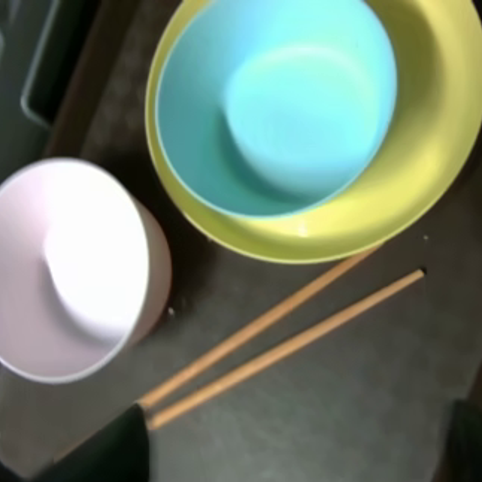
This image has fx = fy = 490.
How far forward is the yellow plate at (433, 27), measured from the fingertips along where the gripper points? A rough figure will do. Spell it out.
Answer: twenty centimetres
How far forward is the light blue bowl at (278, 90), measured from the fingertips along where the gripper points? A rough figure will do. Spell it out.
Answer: twenty-two centimetres
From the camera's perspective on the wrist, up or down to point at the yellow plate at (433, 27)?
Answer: up
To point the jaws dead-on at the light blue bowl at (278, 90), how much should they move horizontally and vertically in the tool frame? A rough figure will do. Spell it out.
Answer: one centimetre left, five centimetres up
